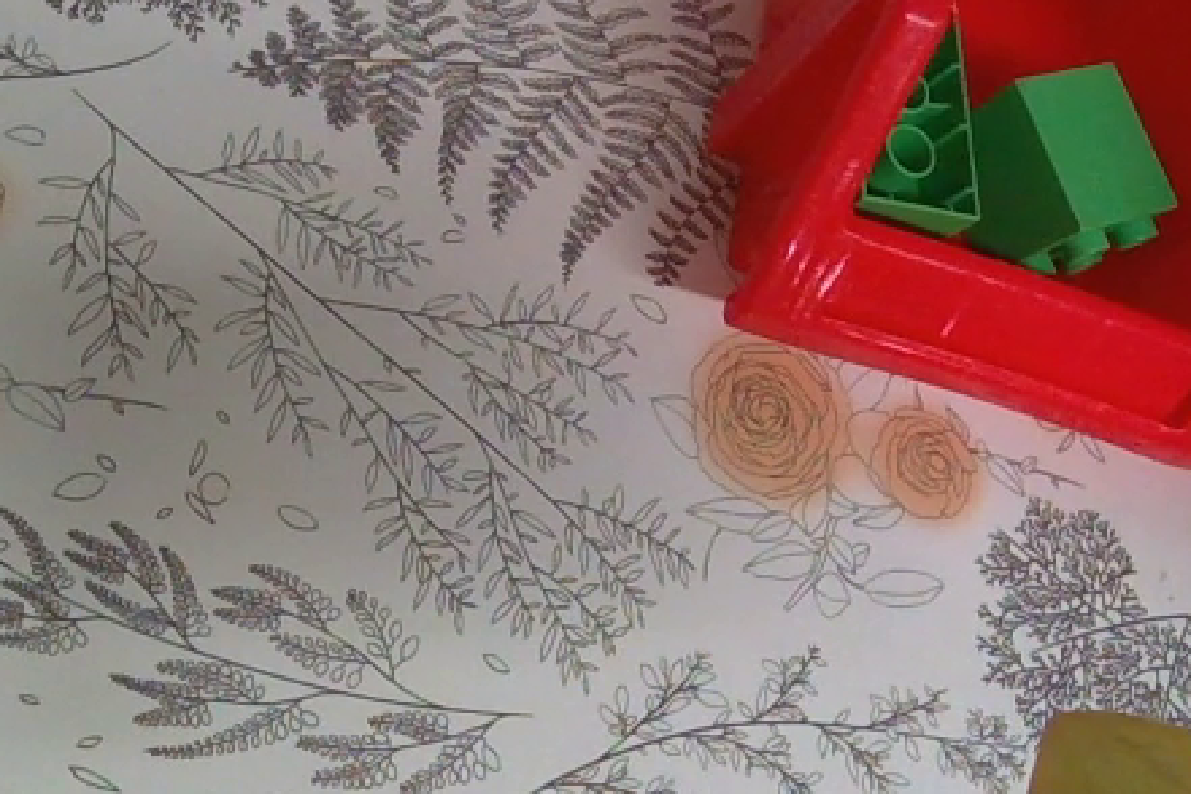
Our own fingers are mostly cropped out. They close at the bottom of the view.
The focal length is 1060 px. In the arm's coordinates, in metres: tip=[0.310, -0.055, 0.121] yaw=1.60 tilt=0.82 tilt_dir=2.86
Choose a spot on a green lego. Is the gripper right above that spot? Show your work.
Green lego: at (1073, 174)
Spot straight below the gripper: (322, 758)
Error right in the picture ~ 0.161 m
Error up in the picture ~ 0.122 m
Picture right, in the arm's axes = (cos(yaw), sin(yaw)) = (cos(1.60), sin(1.60)) = (-0.029, 1.000)
Picture up, in the arm's axes = (-sin(yaw), cos(yaw)) = (-1.000, -0.029)
Move = error right * picture right + error up * picture up = 0.161 * (-0.029, 1.000) + 0.122 * (-1.000, -0.029) = (-0.127, 0.157) m
Target = tip + move = (0.310, -0.055) + (-0.127, 0.157) = (0.183, 0.102) m
Length of the move = sqrt((-0.127)**2 + 0.157**2) = 0.202 m
Lined up (within 0.02 m)? 0.202 >= 0.02, so no
